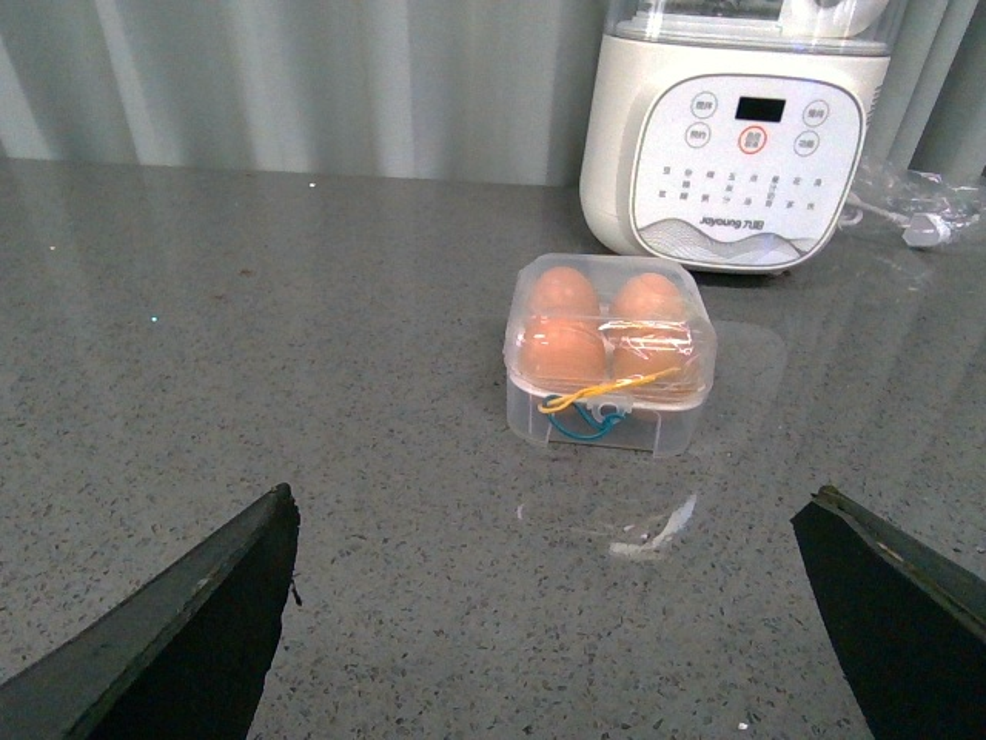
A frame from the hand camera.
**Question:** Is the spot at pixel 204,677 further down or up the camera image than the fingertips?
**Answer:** down

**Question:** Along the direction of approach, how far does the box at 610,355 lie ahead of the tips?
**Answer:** 175 mm

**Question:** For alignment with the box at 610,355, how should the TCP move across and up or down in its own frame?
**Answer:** right: 46 mm and down: 64 mm

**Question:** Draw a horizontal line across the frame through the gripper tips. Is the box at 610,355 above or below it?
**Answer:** above

